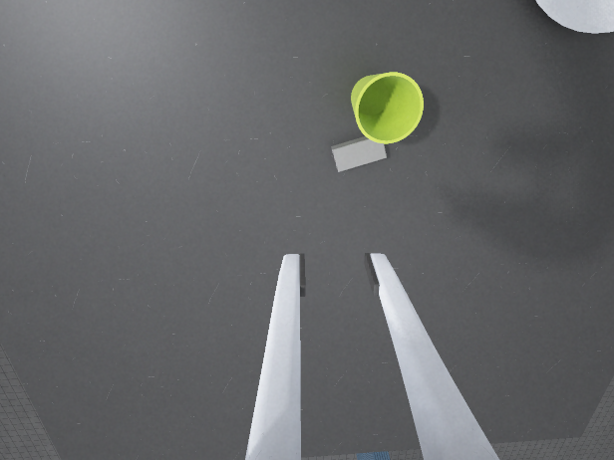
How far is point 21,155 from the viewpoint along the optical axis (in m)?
0.429

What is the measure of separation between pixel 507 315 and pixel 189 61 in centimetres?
57.9

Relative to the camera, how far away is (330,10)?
14.97 inches

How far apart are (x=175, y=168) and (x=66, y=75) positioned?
0.142 metres

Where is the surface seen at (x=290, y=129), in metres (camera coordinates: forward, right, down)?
(0.434, -0.019, -0.117)

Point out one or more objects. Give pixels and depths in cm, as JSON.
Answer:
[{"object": "cup", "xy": [387, 107], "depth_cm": 42.0}, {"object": "block", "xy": [357, 153], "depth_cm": 43.5}]

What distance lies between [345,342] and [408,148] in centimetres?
31.9

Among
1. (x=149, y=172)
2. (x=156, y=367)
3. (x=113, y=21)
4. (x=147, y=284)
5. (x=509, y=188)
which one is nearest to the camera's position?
(x=113, y=21)

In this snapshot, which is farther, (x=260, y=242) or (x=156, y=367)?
(x=156, y=367)

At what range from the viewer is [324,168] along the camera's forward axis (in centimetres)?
45.9

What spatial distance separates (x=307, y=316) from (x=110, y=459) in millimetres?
485

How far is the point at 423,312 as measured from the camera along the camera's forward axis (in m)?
0.577

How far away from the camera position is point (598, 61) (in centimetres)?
41.9

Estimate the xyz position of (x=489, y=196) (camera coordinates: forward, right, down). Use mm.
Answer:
(491, 243, -44)

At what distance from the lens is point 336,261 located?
52.3 cm

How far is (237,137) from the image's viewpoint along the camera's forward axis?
435 mm

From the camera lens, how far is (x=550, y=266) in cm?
55.1

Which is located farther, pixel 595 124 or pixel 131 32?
pixel 595 124
